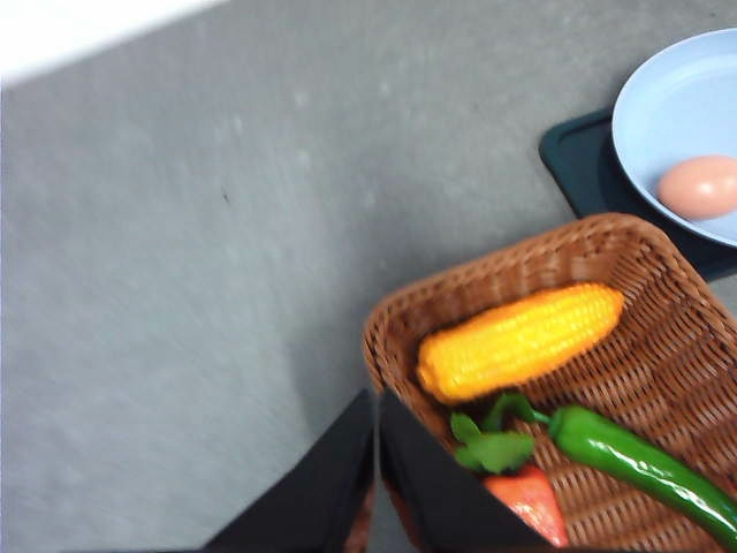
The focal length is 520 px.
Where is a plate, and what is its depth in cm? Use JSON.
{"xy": [674, 115], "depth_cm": 42.9}
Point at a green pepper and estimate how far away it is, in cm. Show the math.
Position in the image: (594, 442)
Edge pixels: (641, 489), (663, 451)
Span in the image = sqrt((663 - 641)^2 + (489 - 451)^2) = 44 px
True span ≈ 2.4 cm
Depth = focal length * true span / span in the image = 520 * 2.4 / 44 = 28.4 cm
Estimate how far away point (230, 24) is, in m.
0.59
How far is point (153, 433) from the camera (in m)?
0.39
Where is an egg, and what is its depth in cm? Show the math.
Position in the image: (697, 189)
Edge pixels: (697, 157), (697, 218)
Span in the image = 218 - 157 = 61 px
True span ≈ 4.3 cm
Depth = focal length * true span / span in the image = 520 * 4.3 / 61 = 36.7 cm
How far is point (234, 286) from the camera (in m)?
0.43
